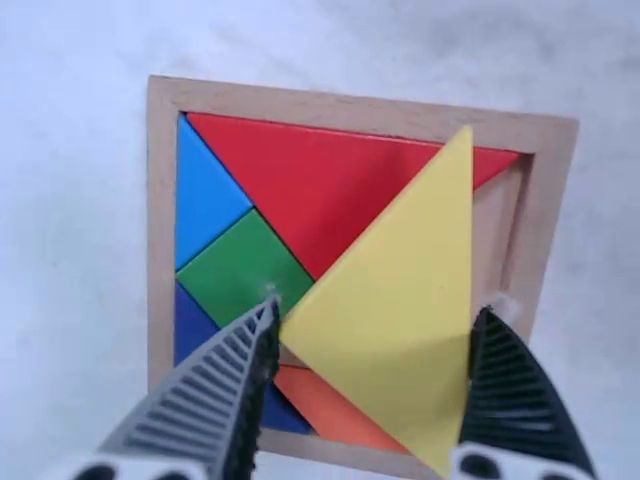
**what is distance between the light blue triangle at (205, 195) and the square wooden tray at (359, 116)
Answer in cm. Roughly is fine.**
5 cm.

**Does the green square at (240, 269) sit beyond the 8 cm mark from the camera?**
Yes.

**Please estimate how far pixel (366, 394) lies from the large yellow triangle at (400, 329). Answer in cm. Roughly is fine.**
2 cm.

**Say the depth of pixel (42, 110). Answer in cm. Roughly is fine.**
15 cm.

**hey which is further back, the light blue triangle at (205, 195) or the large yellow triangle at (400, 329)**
The light blue triangle.

